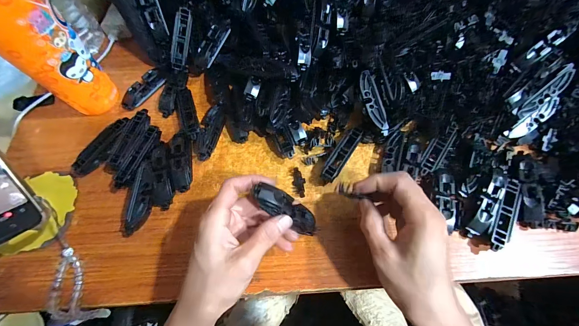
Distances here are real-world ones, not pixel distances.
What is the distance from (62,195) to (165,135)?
127 mm

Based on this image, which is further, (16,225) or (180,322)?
(16,225)

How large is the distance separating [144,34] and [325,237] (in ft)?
1.074

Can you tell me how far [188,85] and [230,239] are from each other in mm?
250

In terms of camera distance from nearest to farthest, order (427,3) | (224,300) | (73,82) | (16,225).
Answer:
(224,300) < (16,225) < (73,82) < (427,3)

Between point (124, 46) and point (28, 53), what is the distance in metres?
0.166

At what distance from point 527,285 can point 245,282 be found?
2.689 feet

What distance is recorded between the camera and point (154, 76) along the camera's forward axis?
36.2cm

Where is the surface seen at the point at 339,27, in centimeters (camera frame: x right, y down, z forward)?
(6.0, -16.4, 31.8)

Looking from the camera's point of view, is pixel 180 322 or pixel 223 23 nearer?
pixel 180 322

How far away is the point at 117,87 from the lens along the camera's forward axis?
0.364m

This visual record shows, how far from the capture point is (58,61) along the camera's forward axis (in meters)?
0.276

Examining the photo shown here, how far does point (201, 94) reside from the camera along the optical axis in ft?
1.191

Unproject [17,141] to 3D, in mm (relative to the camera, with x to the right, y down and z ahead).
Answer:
(-349, -27, 336)

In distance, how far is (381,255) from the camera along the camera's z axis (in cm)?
20.2

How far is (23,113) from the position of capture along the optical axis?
35.0cm

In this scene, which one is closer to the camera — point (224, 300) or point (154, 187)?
point (224, 300)

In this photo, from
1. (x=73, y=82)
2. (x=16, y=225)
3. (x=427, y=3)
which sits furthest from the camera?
(x=427, y=3)

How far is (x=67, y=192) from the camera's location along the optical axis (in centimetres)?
29.8

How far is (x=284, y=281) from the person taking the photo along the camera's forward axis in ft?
0.843

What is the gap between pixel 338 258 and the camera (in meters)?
0.264

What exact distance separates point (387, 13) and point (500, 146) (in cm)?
21.4

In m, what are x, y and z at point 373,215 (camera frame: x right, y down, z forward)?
(0.071, 0.045, 0.222)
